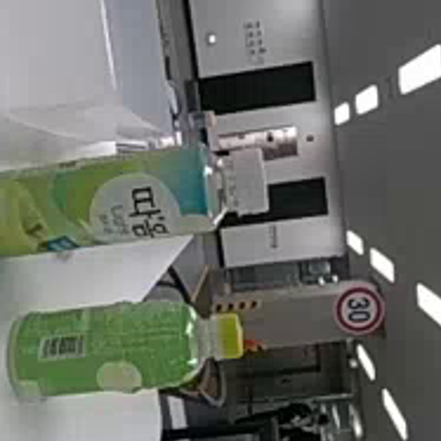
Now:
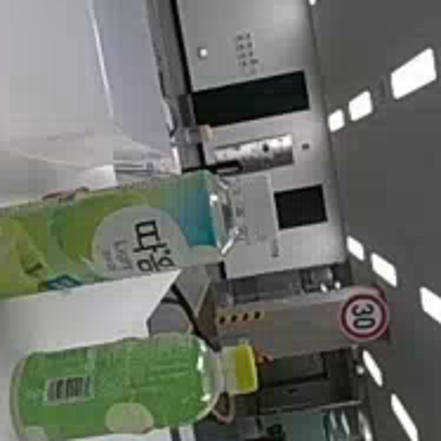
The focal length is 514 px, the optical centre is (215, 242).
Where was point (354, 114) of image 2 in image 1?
[360, 107]
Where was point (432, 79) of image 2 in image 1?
[440, 75]
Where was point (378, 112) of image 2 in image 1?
[384, 106]
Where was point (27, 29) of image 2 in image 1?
[36, 0]
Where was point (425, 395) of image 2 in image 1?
[416, 391]
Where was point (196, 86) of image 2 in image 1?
[204, 72]
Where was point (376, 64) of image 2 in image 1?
[384, 58]
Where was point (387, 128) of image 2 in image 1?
[393, 123]
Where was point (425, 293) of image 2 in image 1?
[421, 290]
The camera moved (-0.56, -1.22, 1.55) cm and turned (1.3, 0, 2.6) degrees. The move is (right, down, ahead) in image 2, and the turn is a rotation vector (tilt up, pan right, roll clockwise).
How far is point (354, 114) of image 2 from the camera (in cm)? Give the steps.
In image 1: (360, 107)
Lens distortion: small
With the camera's turn undone = (360, 107) rotated by (-1.3, 0, -2.6) degrees = (353, 113)
Shift in x = 353 - 354 = -1 px, too small to triangulate
Estimated depth ≈ 813.5 cm
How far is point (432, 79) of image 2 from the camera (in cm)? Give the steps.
In image 1: (440, 75)
Lens distortion: small
With the camera's turn undone = (440, 75) rotated by (-1.3, 0, -2.6) degrees = (431, 78)
Shift in x = 431 - 432 = -1 px, too small to triangulate
Estimated depth ≈ 468.4 cm
